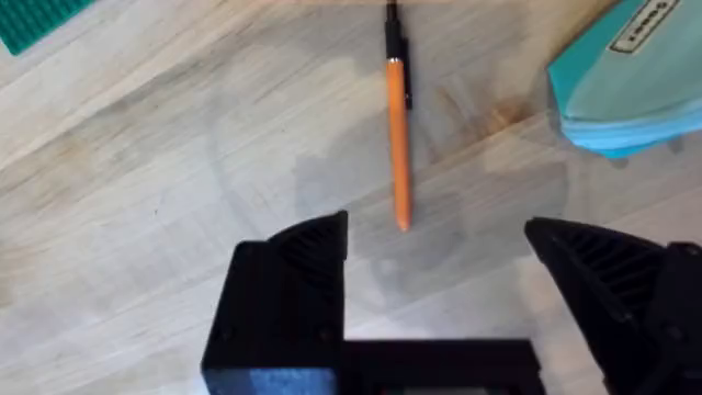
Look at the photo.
Input: Can you tell how far the bag at x=625, y=76 is from the camera (millimeters)?
Output: 203 mm
Input: Is the pen at x=398, y=143 out past 620 mm from the camera?
Output: no
Input: Estimate the camera's range to pixel x=528, y=210. [millimeters]
Output: 278 mm
Input: How much distance lies between the bag at x=625, y=76 and the pen at x=398, y=143, point to point (millimeters)?
Output: 128 mm
Input: Tell me if pixel x=520, y=55 is farther away than pixel x=75, y=237.
Output: no
